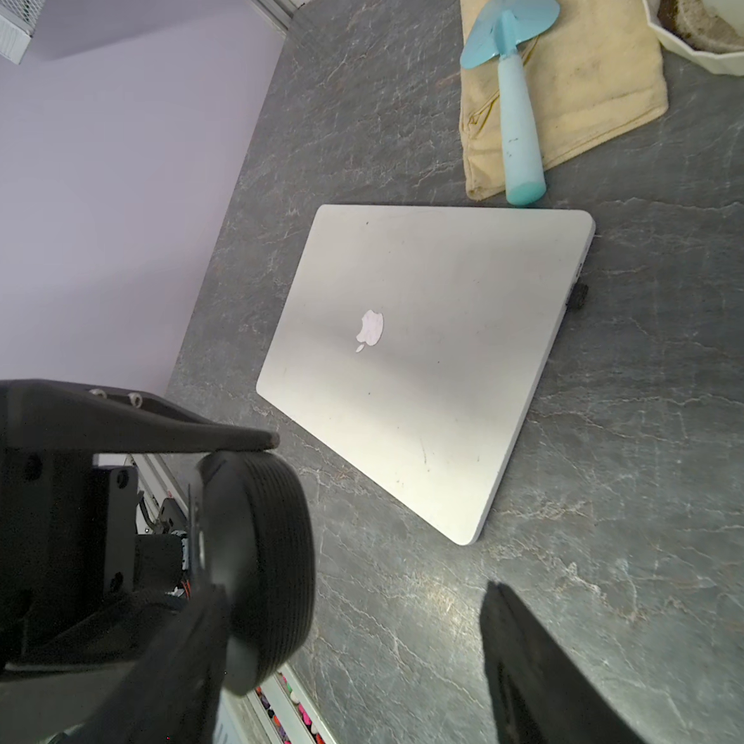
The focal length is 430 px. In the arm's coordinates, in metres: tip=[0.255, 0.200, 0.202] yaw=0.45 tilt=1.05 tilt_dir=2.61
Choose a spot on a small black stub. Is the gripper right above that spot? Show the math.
Small black stub: at (579, 295)
Going straight down, the gripper lands at: (607, 571)
Offset right in the picture ≈ 0.012 m (measured parallel to the ground, though from here the point appears left of the landing spot)
Offset up in the picture ≈ 0.146 m
Picture right, in the arm's axes = (cos(yaw), sin(yaw)) = (cos(0.45), sin(0.45)) = (0.900, 0.435)
Picture up, in the arm's axes = (-sin(yaw), cos(yaw)) = (-0.435, 0.900)
Move = offset right · picture right + offset up · picture up = 0.012 · (0.900, 0.435) + 0.146 · (-0.435, 0.900) = (-0.053, 0.137) m
Goal = tip + move = (0.255, 0.200) + (-0.053, 0.137) = (0.202, 0.337) m
Distance to move = √((-0.053)² + 0.137²) = 0.147 m
Lined up (within 0.02 m)? 0.147 ≥ 0.02, so no
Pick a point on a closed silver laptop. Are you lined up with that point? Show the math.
Closed silver laptop: at (417, 356)
Going straight down, the gripper lands at: (607, 571)
Offset right in the picture ≈ -0.104 m
Offset up in the picture ≈ 0.138 m
Picture right, in the arm's axes = (cos(yaw), sin(yaw)) = (cos(0.45), sin(0.45)) = (0.900, 0.435)
Picture up, in the arm's axes = (-sin(yaw), cos(yaw)) = (-0.435, 0.900)
Move = offset right · picture right + offset up · picture up = -0.104 · (0.900, 0.435) + 0.138 · (-0.435, 0.900) = (-0.154, 0.079) m
Goal = tip + move = (0.255, 0.200) + (-0.154, 0.079) = (0.101, 0.279) m
Distance to move = √((-0.154)² + 0.079²) = 0.173 m
Lined up (within 0.02 m)? 0.173 ≥ 0.02, so no
